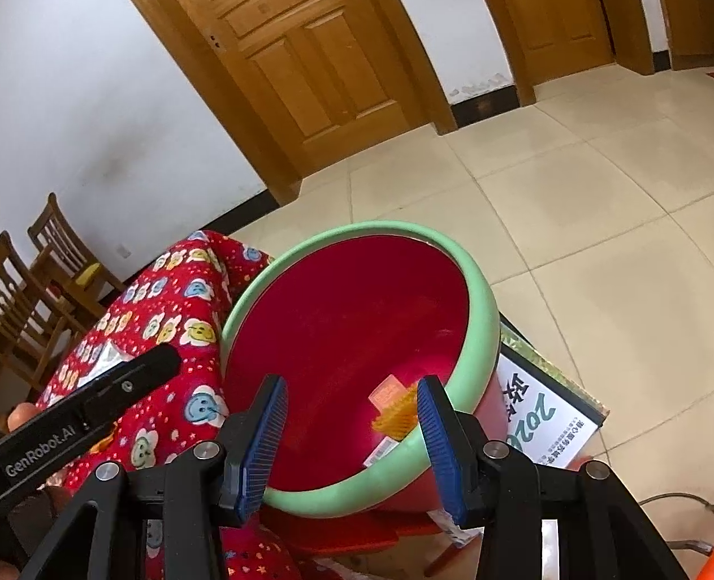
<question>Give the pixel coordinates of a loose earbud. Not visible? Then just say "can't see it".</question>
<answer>can't see it</answer>
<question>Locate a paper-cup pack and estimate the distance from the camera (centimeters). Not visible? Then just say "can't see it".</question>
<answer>can't see it</answer>
<question>Give me the depth of the printed board. Not visible? Then just say "can't see it".</question>
<answer>It's roughly 34.7 cm from the lens.</answer>
